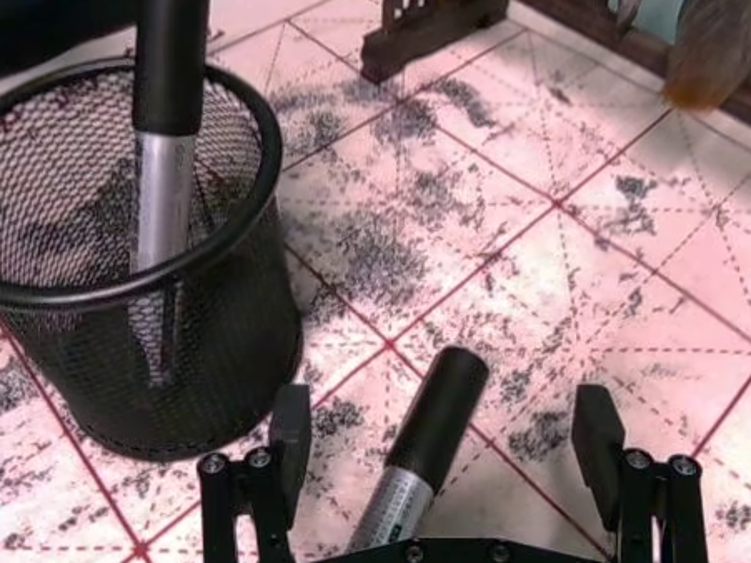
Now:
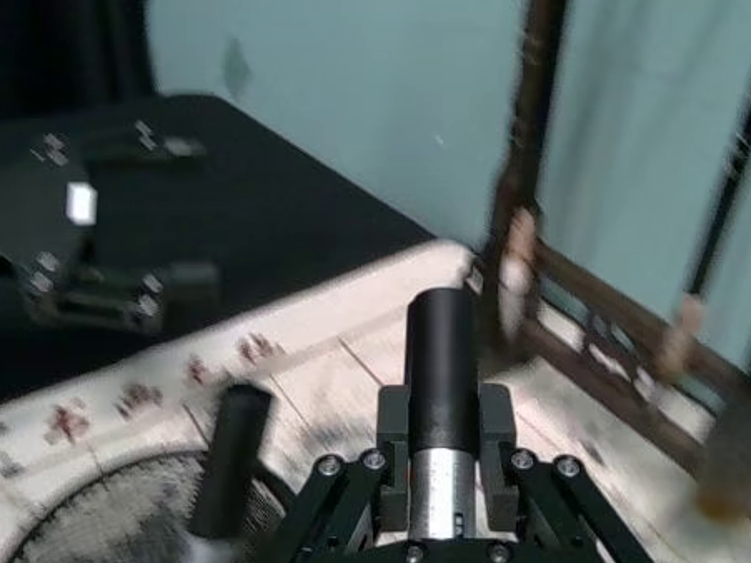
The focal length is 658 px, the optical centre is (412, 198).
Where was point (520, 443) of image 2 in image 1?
[485, 95]
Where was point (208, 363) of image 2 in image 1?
hidden
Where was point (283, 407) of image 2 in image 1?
hidden
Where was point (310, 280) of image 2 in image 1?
out of view
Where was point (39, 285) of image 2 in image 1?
out of view
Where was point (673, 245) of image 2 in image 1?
out of view
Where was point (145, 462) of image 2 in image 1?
[76, 79]
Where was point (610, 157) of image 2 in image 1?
out of view
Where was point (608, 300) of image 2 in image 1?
out of view
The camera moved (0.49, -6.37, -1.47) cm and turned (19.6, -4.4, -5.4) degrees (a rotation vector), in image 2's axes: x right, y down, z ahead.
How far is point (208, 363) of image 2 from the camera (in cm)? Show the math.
Same point in image 1: hidden, so can't triangulate
Depth by eye ~ 38.4 cm
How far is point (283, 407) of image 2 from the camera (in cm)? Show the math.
Same point in image 1: hidden, so can't triangulate
Depth by eye ~ 35.8 cm
